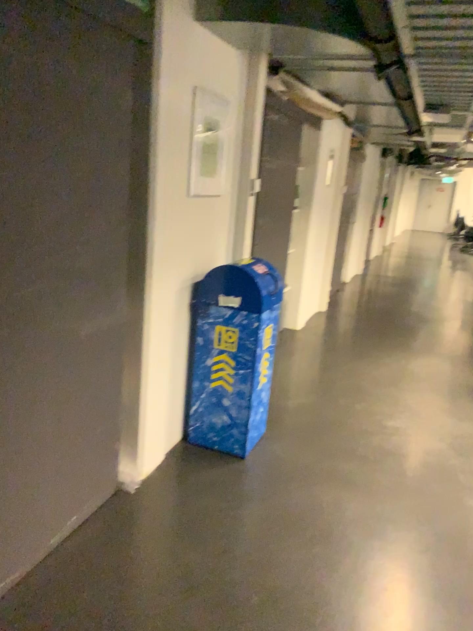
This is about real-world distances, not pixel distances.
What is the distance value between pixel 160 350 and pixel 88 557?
3.37 ft

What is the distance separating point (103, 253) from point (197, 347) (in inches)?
35.3

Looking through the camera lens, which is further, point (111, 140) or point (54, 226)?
point (111, 140)

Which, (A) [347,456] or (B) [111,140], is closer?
(B) [111,140]

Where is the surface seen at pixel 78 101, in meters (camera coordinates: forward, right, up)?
(1.85, -0.55, 0.73)

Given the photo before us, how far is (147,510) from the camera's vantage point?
2.44 m

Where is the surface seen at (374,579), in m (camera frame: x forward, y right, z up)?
(2.14, 0.57, -1.10)

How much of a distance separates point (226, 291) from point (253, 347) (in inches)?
13.6

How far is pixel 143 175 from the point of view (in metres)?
2.35

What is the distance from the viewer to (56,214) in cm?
184

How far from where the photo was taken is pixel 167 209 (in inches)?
100

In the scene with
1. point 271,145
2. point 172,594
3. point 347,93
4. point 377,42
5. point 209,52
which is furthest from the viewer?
point 271,145

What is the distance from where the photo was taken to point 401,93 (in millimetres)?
3252

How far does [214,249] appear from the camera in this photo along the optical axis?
10.4ft

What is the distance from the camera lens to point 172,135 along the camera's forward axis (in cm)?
245

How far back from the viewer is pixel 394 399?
4023mm

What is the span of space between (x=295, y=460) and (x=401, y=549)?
2.63ft

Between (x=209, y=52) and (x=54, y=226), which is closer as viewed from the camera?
(x=54, y=226)

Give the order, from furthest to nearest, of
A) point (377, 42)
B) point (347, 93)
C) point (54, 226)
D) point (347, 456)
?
point (347, 93), point (347, 456), point (377, 42), point (54, 226)

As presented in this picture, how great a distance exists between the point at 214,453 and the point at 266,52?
86.4 inches

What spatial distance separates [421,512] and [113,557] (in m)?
1.50

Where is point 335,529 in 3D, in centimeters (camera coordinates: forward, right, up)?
(242, 46, -102)

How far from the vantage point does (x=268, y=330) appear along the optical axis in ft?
10.00
